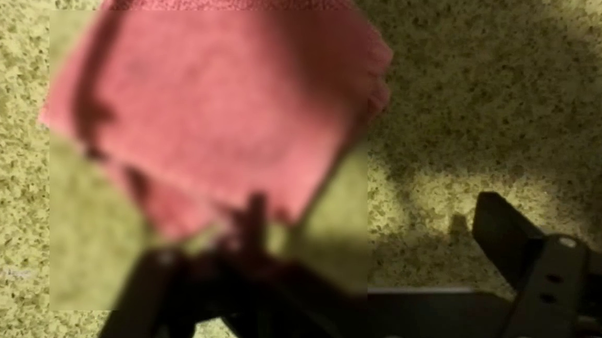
Q1. In terms of distance to the camera, which is greater: pixel (310, 26) or pixel (433, 285)?
A1. Pixel (433, 285).

Q2. Can you tell how far pixel (4, 280) is from the camera (mm)?
A2. 225 millimetres.

Q3. Looking at this photo, what's the depth of pixel (597, 153) (mm)?
A3. 228 millimetres.

Q4. Between pixel (4, 280) and pixel (310, 26), how far is it (mm)?
A4. 228 millimetres.

Q5. What's the z-distance of pixel (51, 185) from the camera (mm)?
A5. 218 millimetres.

Q6. Compute the depth of pixel (313, 203) in camera coordinates. Report lengths in mm.
A6. 228 millimetres.

Q7. Calculate the distance from pixel (313, 203) to pixel (597, 153). Report lengths in mm.
A7. 172 millimetres.

